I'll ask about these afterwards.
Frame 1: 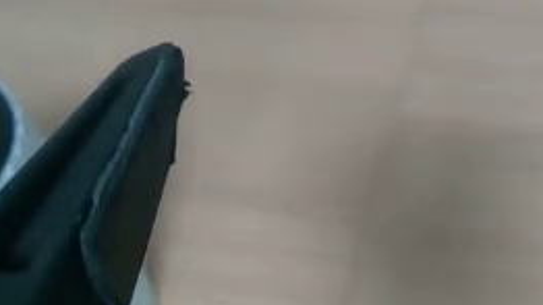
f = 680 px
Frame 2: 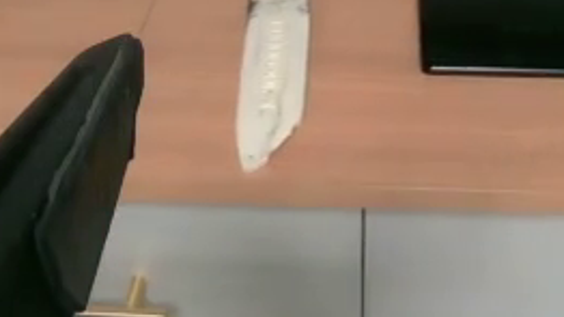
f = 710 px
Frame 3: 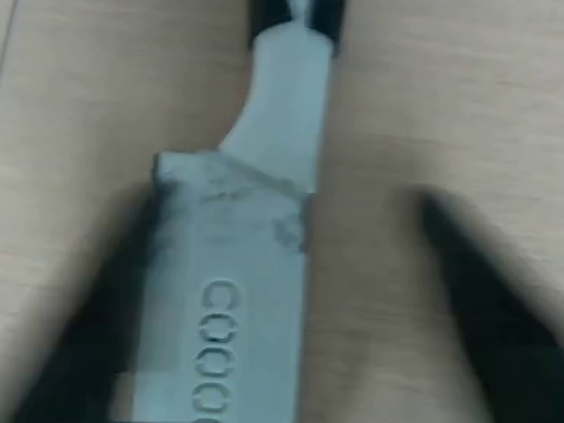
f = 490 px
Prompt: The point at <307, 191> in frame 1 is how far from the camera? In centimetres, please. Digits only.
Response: 55.1

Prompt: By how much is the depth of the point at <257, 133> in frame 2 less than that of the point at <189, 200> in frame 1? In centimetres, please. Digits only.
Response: 17.2

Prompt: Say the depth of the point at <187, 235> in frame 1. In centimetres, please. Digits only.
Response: 55.0

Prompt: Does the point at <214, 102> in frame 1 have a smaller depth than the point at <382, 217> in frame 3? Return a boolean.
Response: False

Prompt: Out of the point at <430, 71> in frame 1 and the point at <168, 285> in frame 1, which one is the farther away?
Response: point at <430, 71> in frame 1

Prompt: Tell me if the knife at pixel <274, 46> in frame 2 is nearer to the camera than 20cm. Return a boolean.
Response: False

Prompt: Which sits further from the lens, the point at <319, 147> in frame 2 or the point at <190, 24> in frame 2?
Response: point at <190, 24> in frame 2

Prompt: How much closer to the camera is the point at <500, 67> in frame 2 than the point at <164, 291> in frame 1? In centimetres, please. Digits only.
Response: 9.9

